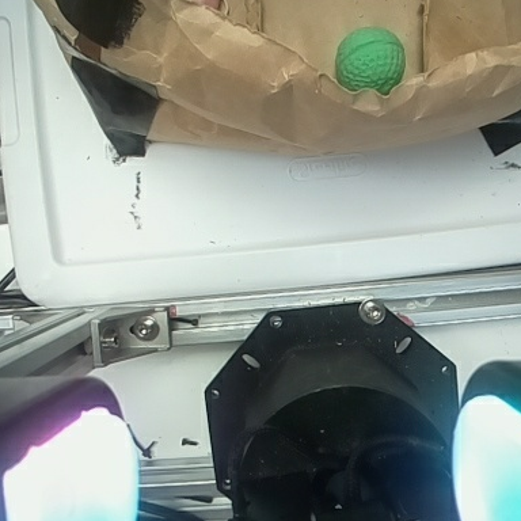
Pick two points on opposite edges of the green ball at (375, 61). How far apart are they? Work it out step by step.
Physical span ~ 3.8 cm
Opposite edges: (335, 61), (404, 61)
Span in pixels = 404 - 335 = 69 px
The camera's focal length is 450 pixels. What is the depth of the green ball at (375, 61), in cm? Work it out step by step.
Depth = focal length * physical span / span in pixels = 450 * 3.8 / 69 = 24.8 cm
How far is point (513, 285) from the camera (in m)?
0.272
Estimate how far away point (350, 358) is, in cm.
23.8
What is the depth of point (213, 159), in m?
0.280
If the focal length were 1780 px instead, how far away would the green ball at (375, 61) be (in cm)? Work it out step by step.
Depth = focal length * physical span / span in pixels = 1780 * 3.8 / 69 = 98.0 cm
